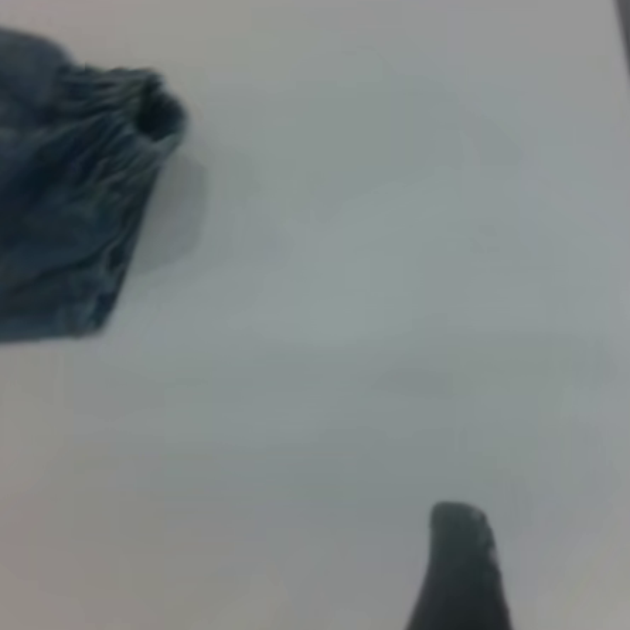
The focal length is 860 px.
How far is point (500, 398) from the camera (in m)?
0.44
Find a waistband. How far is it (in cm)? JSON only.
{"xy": [118, 126], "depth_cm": 42.2}
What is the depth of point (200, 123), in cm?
54.6
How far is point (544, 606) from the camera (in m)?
0.39
